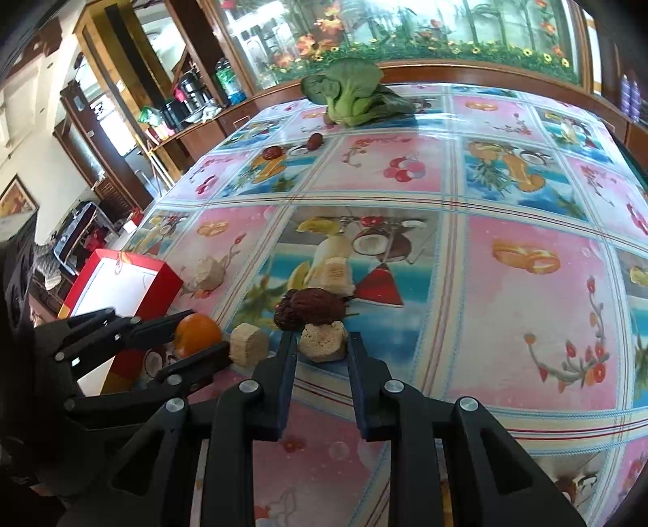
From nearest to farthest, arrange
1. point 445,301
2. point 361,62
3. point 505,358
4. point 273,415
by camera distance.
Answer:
1. point 273,415
2. point 505,358
3. point 445,301
4. point 361,62

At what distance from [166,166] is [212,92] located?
2.817 feet

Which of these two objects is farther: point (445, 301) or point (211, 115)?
point (211, 115)

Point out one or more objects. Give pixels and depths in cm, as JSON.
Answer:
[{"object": "pale banana chunk", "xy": [323, 341], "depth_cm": 12.2}]

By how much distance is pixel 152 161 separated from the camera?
1.544 m

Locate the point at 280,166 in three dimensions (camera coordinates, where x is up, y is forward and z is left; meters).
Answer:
(0.134, 0.286, 0.050)

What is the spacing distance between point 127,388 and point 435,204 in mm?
293

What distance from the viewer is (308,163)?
0.268 metres

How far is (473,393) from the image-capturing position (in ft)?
0.303

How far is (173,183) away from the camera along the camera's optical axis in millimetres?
1756

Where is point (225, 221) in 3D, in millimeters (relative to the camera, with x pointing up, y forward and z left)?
(55, 246, 101)

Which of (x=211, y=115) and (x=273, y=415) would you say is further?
(x=211, y=115)

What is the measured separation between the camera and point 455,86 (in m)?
0.297

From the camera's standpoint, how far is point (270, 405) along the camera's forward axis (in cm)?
7.2

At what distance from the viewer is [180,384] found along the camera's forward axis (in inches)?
3.83

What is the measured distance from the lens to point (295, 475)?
9.3 centimetres

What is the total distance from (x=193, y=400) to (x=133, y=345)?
53 mm

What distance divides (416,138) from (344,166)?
94 mm
